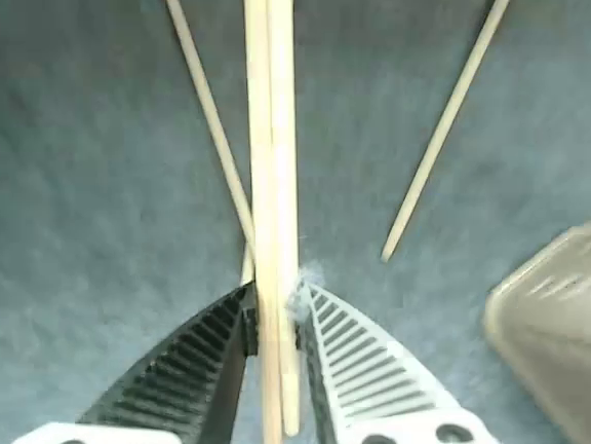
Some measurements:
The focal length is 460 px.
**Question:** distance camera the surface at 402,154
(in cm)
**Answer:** Close to 23.2 centimeters.

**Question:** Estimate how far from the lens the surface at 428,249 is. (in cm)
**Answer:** The camera is 22.7 centimeters from the surface at 428,249.

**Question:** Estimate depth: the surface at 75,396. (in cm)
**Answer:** Roughly 22.8 centimeters.

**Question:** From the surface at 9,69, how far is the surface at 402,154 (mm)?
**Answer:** That's roughly 211 millimeters.

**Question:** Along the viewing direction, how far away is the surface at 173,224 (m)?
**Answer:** 0.235 meters from the camera.

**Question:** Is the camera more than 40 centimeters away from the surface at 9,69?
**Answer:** no

